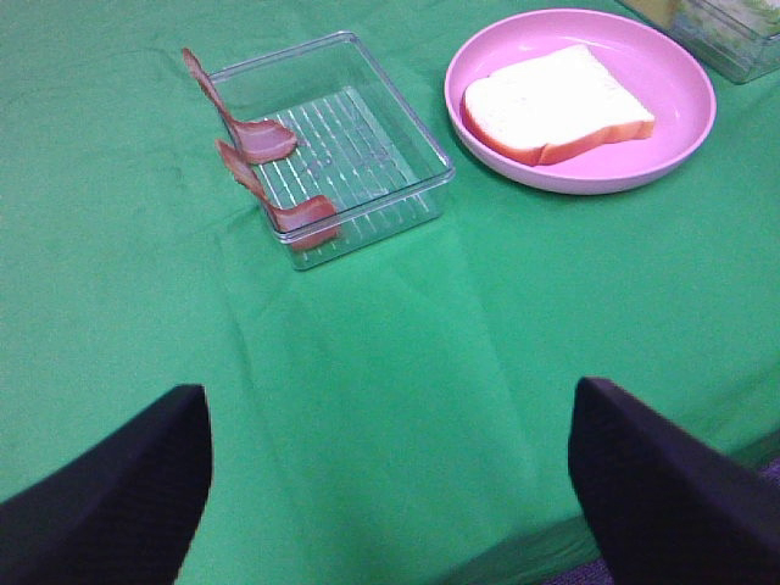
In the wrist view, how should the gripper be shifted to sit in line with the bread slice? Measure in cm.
Right: 13.2 cm, then up: 1.9 cm
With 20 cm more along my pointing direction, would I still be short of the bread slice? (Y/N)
Y
